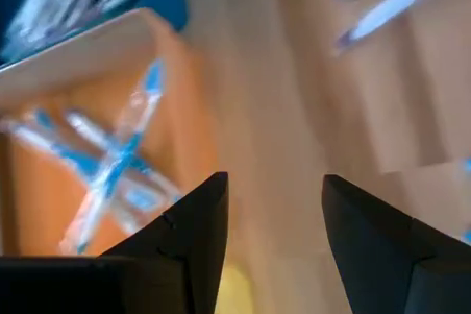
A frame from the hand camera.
What's the left-right separation from the fingertips to the toothbrush seen at [400, 1]?
Answer:
9.5 centimetres right
What's the forward offset of the toothbrush seen at [400, 1] from the fingertips along the tool axis?
Answer:
approximately 15.0 centimetres
